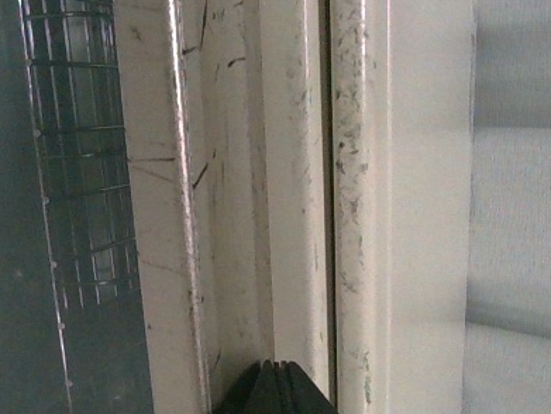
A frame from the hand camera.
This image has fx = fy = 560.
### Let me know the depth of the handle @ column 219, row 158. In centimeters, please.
9 cm

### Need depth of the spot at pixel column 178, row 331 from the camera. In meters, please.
0.08 m

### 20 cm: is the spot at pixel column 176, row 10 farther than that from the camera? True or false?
false

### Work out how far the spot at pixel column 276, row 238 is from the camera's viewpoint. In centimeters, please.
10 cm

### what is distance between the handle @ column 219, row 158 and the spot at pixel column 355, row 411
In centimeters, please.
6 cm

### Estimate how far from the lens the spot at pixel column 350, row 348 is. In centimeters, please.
10 cm

